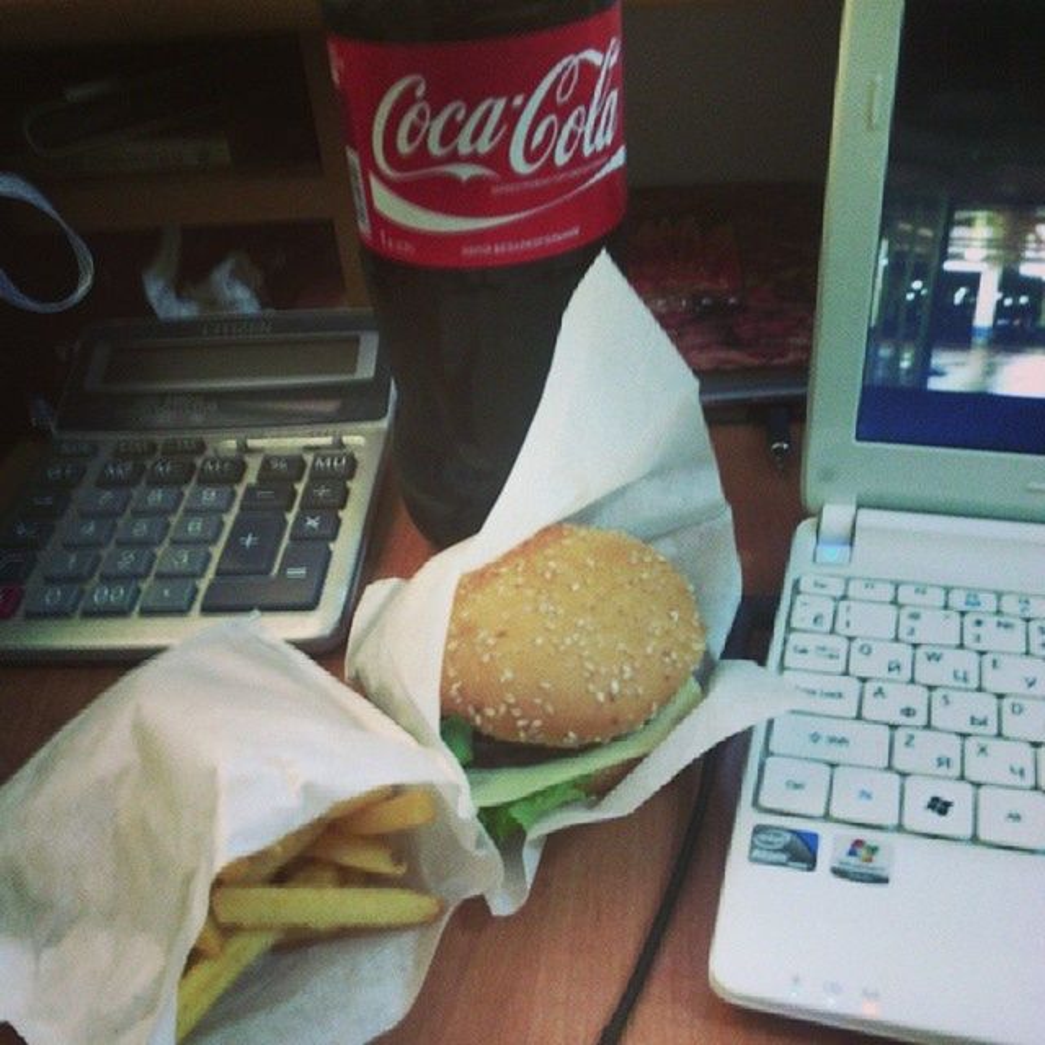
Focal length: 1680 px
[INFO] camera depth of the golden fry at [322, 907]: 0.445 m
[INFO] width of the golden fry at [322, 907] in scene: 0.012 m
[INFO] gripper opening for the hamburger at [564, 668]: 0.092 m
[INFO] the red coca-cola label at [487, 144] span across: 0.084 m
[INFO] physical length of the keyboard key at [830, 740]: 0.035 m
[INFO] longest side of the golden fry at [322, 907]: 0.060 m
